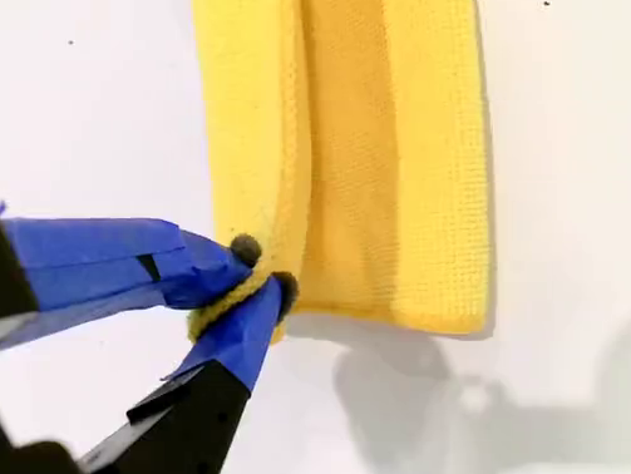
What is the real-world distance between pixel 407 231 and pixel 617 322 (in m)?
0.065

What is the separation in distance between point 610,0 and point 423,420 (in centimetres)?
15.0

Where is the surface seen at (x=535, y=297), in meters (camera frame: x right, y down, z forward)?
(0.070, 0.019, 0.181)

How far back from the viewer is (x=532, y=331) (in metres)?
0.183

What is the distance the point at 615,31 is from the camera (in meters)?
0.160

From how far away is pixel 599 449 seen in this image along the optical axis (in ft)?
0.562

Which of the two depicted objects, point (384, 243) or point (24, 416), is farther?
point (24, 416)

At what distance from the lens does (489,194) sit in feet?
0.615

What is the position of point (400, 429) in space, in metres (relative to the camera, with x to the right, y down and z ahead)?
(0.032, 0.072, 0.214)

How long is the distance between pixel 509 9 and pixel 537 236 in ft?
0.239

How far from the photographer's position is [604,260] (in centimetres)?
16.7

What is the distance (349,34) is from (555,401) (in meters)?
0.134

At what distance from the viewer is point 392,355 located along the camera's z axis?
0.213 meters

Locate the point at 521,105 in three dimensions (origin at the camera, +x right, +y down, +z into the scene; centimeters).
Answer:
(6.5, -4.2, 17.9)

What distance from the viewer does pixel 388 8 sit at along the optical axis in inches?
7.01

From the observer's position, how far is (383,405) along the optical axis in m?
0.218

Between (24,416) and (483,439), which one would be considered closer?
(483,439)

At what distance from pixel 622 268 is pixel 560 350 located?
32 mm

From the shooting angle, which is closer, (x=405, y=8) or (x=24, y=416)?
(x=405, y=8)

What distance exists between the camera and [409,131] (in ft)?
0.571
